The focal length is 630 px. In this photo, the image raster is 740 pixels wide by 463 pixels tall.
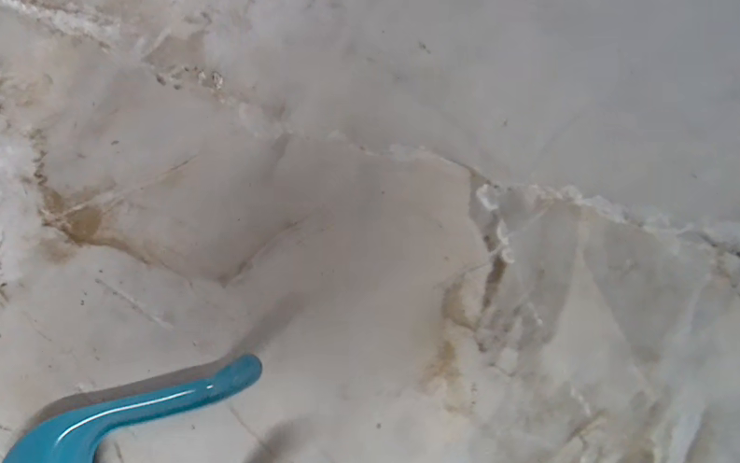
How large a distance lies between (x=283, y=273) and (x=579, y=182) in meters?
0.097

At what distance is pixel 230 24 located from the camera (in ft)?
0.713

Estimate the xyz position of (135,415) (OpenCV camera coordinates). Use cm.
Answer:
(-7.3, 5.4, 18.3)

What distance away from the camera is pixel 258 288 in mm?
202

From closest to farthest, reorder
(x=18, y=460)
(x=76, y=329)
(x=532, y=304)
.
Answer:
(x=18, y=460), (x=76, y=329), (x=532, y=304)

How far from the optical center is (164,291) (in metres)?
0.197

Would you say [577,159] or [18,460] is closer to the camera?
[18,460]

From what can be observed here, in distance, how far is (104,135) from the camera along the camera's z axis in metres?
0.204

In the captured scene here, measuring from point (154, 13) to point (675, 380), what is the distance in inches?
7.85

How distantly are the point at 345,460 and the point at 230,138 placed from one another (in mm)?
105

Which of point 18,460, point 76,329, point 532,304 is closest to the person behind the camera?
point 18,460

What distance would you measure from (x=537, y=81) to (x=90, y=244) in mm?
154

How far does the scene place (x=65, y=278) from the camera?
7.57 inches

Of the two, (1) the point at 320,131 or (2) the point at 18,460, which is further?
(1) the point at 320,131

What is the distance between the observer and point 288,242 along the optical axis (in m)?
0.206

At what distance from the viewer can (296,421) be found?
19.5cm

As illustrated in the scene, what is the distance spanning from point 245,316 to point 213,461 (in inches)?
1.76

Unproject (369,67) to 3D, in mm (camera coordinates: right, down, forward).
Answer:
(-3, -50, 221)

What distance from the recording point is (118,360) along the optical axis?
0.190 metres

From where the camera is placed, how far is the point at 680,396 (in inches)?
8.42

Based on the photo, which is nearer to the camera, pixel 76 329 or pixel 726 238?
pixel 76 329

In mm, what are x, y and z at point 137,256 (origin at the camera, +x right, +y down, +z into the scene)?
(-77, 7, 198)

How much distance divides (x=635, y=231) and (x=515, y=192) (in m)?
0.038
